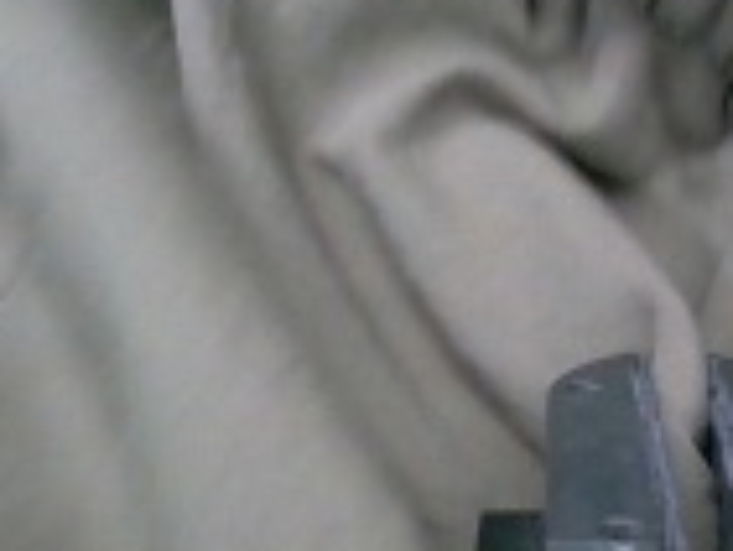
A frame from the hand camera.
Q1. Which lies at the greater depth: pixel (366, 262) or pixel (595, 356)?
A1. Pixel (366, 262)

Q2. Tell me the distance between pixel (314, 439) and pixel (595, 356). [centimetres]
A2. About 3.3 cm

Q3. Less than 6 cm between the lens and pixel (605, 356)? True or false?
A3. False

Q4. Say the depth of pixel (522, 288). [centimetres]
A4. About 11.8 cm

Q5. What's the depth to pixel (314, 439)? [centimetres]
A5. About 12.5 cm

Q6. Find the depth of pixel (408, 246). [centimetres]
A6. About 12.5 cm

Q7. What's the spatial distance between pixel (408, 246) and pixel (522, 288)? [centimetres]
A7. About 1.4 cm

